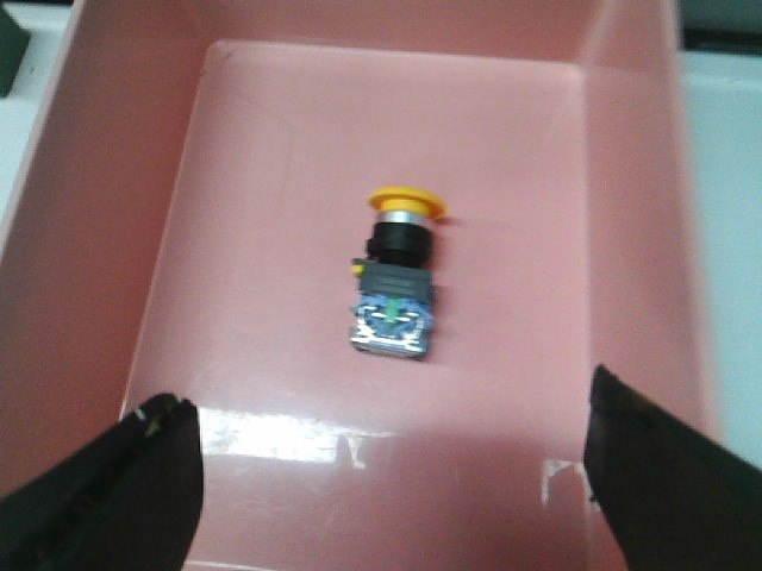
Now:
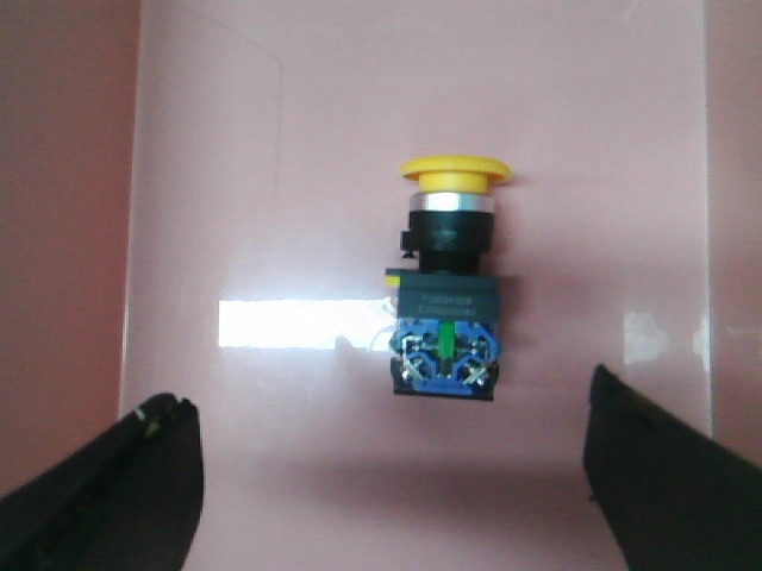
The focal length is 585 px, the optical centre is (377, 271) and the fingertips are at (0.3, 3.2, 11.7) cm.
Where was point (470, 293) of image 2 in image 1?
[411, 279]
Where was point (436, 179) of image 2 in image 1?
[394, 202]
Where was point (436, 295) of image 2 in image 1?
[387, 278]
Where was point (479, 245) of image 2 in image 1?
[421, 249]
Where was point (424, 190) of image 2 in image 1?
[385, 210]
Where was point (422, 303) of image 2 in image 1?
[376, 282]
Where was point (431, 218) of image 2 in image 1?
[388, 227]
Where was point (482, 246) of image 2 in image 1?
[423, 252]
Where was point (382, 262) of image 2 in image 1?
[351, 258]
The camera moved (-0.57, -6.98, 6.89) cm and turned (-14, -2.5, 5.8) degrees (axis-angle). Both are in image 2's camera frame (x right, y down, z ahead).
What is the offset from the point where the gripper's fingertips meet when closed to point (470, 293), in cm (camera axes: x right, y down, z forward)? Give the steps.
Same point in image 1: (411, 279)
Lens distortion: small
Without the rotation = (411, 279) rotated by (14, 2.5, -5.8) degrees = (431, 129)
Shift in y = 129 - 293 = -164 px
Pixels from centre = 129 - 271 = -142 px
Depth = (focal length * move down - pixels from centre * move ahead) / shift = (585 * (-6.98) - (-142) * 6.89) / (-164) = (-4083.3 - (-978.38)) / (-164) = -3104.92 / (-164) = 18.9 cm
Right of the camera = (x - centre x) * depth / focal length = (470 - 377) * 18.9 / 585 = 3.0 cm
Down from the camera = (y - centre y) * depth / focal length = (293 - 271) * 18.9 / 585 = 0.7 cm
Offset = (right, down, depth) - fingertips = (3.0, 0.7, 18.9) - (0.3, 3.2, 11.7) = (2.7, -2.5, 7.2) cm
Would the fingertips close on that exact spot? no
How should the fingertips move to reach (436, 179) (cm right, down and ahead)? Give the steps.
Same point in image 1: (394, 202)
Lens distortion: small
Without the rotation = (394, 202) rotated by (14, 2.5, -5.8) degrees = (406, 47)
Shift in y = 47 - 179 = -132 px
Pixels from centre = 47 - 271 = -224 px
Depth = (focal length * move down - pixels from centre * move ahead) / shift = (585 * (-6.98) - (-224) * 6.89) / (-132) = (-4083.3 - (-1543.36)) / (-132) = -2539.94 / (-132) = 19.2 cm
Right of the camera = (x - centre x) * depth / focal length = (436 - 377) * 19.2 / 585 = 1.9 cm
Down from the camera = (y - centre y) * depth / focal length = (179 - 271) * 19.2 / 585 = -3.0 cm
Offset = (right, down, depth) - fingertips = (1.9, -3.0, 19.2) - (0.3, 3.2, 11.7) = (1.6, -6.2, 7.5) cm
Would the fingertips close on that exact spot? no
